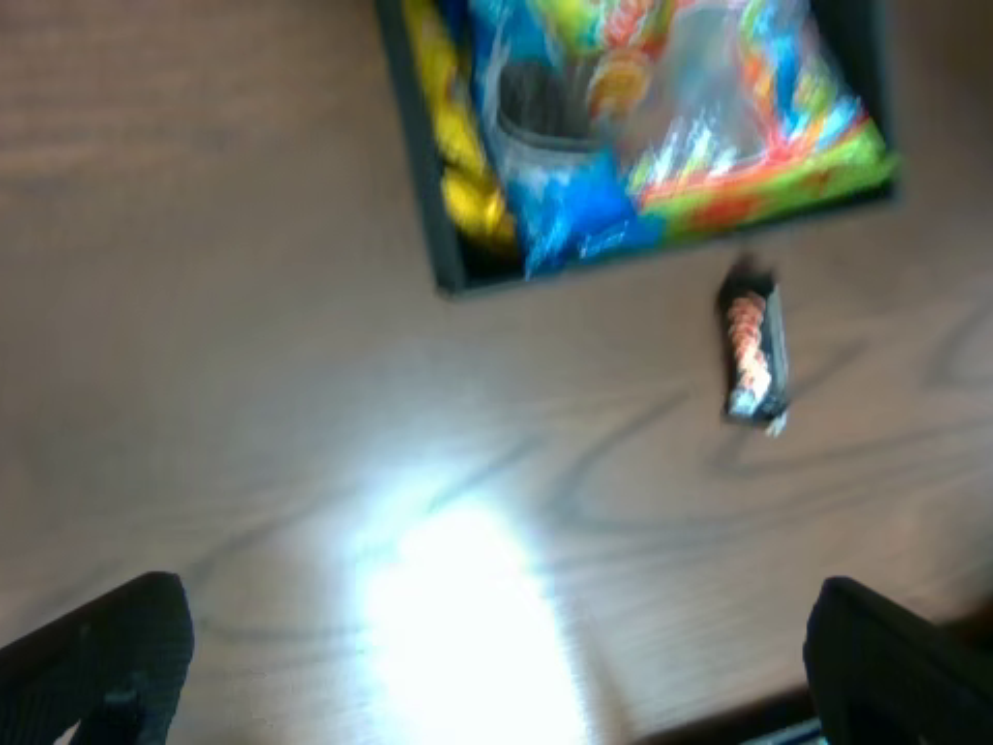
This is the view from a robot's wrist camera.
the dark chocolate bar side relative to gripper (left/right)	Right.
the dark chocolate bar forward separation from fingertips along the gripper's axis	25.6 centimeters.
